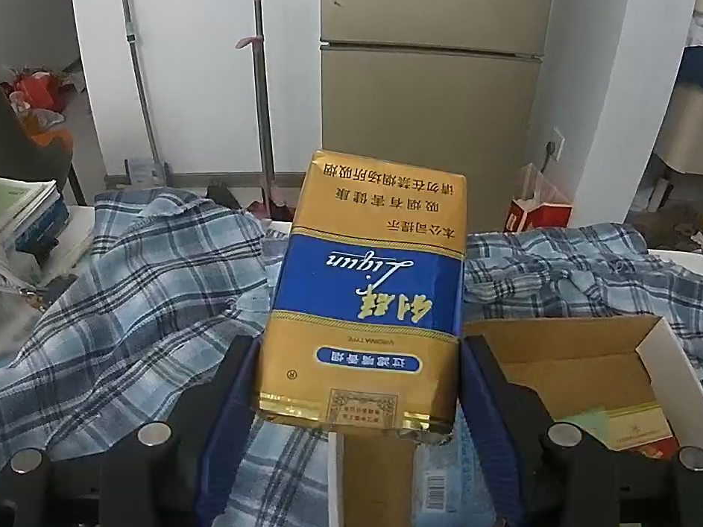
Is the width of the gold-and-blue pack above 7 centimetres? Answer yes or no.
No
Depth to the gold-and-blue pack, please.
11.0 centimetres
